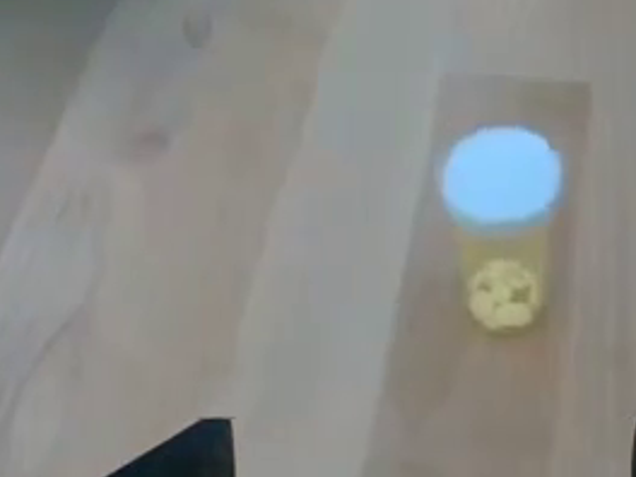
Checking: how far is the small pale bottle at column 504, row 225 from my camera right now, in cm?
16.5
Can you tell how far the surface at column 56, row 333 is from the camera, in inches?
9.9
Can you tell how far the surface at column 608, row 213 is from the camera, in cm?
22.6
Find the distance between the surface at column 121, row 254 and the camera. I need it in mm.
261
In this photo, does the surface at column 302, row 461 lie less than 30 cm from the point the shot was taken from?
Yes
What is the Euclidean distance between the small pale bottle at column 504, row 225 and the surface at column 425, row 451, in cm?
7.1
